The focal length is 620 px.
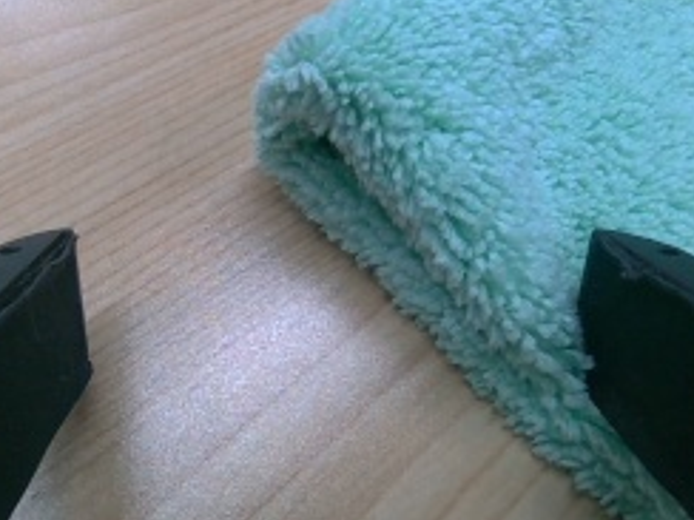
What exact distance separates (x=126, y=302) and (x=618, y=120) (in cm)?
9.0

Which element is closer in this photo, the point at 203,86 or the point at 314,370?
the point at 314,370

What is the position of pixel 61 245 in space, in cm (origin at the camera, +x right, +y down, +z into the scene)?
(-4.1, -0.2, 8.4)

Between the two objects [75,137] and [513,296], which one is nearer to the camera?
[513,296]

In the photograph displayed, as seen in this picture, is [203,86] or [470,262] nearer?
[470,262]

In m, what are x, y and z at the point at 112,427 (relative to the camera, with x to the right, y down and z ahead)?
(-0.038, 0.027, 0.096)

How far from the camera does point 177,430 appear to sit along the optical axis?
0.098 m

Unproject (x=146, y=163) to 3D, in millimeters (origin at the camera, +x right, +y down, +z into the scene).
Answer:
(-40, -19, 120)

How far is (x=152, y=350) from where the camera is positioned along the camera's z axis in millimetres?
103

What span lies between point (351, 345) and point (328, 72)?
0.045m

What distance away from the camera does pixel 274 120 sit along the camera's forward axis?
10.2 centimetres

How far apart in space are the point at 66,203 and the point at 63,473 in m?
0.050

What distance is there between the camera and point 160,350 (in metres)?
0.103

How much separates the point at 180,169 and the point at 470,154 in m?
0.057

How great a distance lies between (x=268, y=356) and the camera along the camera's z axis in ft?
0.345

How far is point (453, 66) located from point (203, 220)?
52 millimetres

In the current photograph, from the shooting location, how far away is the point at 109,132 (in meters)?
0.122

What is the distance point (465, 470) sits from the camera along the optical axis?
0.329 ft

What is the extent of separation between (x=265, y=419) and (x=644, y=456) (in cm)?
5.4

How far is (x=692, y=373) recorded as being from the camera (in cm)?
7.4

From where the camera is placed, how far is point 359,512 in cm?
9.5
